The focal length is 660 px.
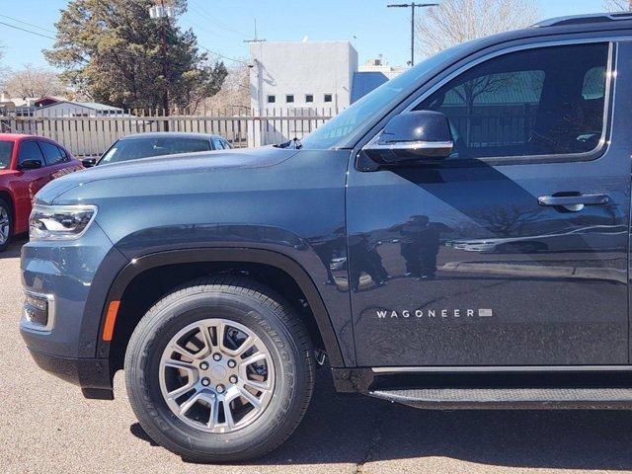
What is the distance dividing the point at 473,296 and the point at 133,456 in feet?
6.36

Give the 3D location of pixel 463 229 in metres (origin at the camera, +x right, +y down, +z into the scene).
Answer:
(0.69, -0.03, 3.09)

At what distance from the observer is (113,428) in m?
3.81

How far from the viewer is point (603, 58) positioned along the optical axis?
3227mm

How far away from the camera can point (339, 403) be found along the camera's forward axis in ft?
13.7

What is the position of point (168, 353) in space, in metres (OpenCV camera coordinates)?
(-0.73, 0.57, 3.26)

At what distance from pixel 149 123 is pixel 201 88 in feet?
105

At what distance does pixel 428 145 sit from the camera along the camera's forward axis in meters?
2.98

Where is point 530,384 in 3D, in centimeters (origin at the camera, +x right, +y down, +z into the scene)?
(104, 71, 319)

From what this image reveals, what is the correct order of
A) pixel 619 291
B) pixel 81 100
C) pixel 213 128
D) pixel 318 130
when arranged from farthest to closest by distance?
pixel 81 100
pixel 213 128
pixel 318 130
pixel 619 291

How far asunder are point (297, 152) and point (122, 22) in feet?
161

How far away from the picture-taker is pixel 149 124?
2011 cm

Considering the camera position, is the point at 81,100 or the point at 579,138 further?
the point at 81,100

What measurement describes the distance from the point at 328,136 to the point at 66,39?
53.1m

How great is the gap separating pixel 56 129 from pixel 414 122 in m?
18.2

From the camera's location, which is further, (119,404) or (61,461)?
(119,404)

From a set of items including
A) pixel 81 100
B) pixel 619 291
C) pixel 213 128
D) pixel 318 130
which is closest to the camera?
pixel 619 291

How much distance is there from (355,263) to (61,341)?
1.51m

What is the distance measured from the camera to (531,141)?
10.6 ft

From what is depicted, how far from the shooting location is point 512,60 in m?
3.29

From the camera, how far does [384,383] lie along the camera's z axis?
128 inches

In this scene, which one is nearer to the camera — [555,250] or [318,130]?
[555,250]

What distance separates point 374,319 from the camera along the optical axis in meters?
3.14
